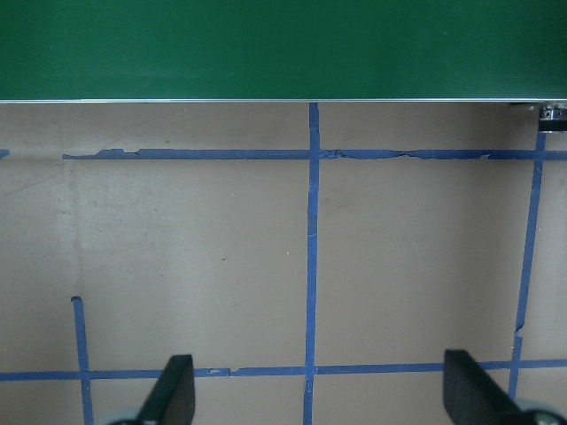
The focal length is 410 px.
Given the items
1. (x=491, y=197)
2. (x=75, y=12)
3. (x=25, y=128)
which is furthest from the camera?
(x=491, y=197)

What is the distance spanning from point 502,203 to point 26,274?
508 millimetres

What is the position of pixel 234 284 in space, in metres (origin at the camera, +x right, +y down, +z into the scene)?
(-0.054, 0.076, 0.440)

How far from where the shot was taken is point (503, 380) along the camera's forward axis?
0.477 meters

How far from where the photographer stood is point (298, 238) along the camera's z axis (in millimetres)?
435

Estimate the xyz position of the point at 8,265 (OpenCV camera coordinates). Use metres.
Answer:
(-0.287, 0.053, 0.425)

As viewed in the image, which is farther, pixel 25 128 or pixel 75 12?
pixel 25 128

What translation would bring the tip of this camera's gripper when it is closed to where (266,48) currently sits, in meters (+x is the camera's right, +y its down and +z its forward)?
(-0.027, -0.191, 0.169)

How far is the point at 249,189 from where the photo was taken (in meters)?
0.422

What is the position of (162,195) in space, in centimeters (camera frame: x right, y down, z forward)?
(-12.4, -1.9, 41.9)

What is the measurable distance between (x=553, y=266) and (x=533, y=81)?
22.1 centimetres

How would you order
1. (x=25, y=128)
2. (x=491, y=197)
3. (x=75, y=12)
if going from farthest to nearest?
(x=491, y=197)
(x=25, y=128)
(x=75, y=12)

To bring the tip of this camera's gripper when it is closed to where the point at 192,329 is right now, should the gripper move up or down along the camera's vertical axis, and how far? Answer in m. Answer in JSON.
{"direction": "down", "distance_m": 0.068}

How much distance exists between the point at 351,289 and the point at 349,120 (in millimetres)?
179

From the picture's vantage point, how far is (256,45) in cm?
32.9

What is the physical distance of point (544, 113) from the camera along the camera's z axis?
0.391 metres

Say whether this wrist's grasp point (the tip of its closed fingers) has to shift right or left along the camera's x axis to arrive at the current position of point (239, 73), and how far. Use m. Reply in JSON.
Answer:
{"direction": "left", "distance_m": 0.048}

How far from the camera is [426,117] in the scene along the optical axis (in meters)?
0.417

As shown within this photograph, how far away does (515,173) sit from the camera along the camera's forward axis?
432 mm

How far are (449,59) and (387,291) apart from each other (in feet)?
0.792

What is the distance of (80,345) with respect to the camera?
444 millimetres

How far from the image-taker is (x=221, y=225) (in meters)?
0.428

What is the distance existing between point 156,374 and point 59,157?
0.827 feet

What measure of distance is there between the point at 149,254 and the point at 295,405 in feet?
0.782

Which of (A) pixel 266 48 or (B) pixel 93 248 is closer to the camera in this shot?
(A) pixel 266 48

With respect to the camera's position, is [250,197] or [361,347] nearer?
[250,197]

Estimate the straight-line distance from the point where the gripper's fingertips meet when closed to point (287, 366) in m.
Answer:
0.321
